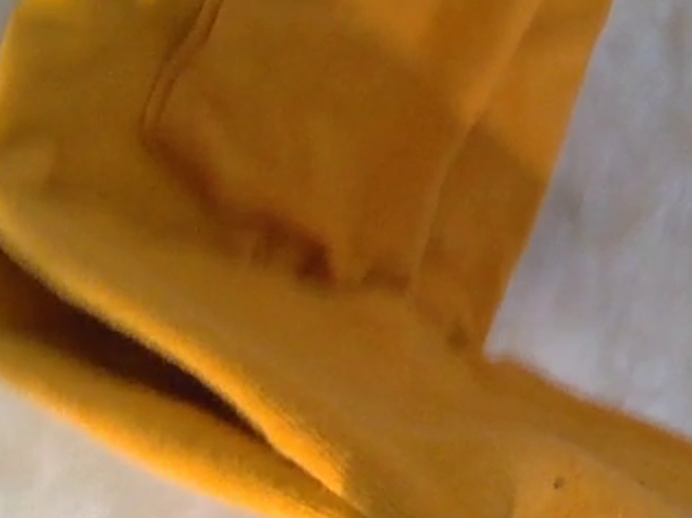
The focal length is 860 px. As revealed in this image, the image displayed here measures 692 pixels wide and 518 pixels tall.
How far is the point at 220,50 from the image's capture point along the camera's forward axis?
0.252 metres

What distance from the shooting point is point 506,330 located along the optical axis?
0.370 m

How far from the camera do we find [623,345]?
440 millimetres

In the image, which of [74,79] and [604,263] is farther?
[604,263]

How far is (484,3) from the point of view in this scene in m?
0.300

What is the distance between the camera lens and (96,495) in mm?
251

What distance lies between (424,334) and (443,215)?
46 millimetres

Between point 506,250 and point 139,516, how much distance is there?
16.9 centimetres

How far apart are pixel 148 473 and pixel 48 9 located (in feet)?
0.431

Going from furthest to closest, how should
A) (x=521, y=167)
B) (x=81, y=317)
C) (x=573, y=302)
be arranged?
(x=573, y=302) → (x=521, y=167) → (x=81, y=317)

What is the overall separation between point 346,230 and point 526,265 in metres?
0.123

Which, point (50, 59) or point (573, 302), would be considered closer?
point (50, 59)

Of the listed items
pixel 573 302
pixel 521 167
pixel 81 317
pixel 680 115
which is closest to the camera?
pixel 81 317

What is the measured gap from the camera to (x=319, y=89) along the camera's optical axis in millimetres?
275

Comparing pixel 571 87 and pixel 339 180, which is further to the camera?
pixel 571 87

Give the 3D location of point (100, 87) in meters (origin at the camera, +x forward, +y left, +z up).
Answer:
(0.233, 0.063, 0.045)

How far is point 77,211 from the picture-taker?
0.722ft

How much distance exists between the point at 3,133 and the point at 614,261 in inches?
11.99

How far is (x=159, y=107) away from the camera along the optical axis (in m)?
0.242

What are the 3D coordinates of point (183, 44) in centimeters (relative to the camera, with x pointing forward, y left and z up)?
(24.6, 4.4, 6.0)

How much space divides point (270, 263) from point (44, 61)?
3.31 inches

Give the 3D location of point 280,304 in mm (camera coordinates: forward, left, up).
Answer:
(237, 17, -12)

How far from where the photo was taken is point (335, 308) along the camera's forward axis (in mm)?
269
